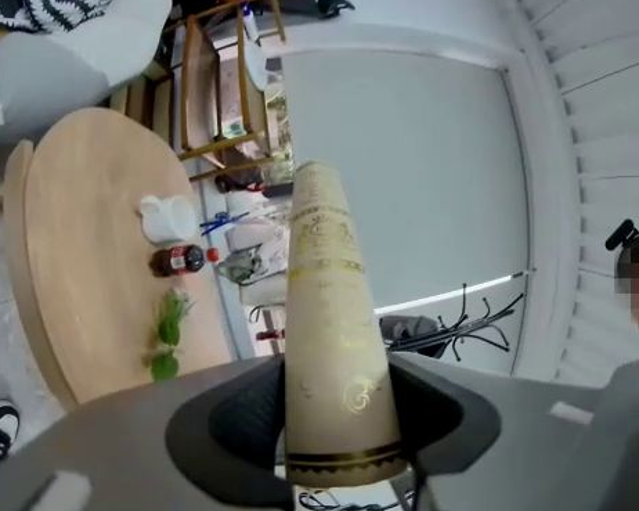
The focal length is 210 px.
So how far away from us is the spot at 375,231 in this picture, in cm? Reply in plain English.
123 cm.
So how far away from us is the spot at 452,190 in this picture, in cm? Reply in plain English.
117 cm.
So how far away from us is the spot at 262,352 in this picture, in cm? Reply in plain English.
121 cm.
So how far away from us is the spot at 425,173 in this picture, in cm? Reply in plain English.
116 cm.
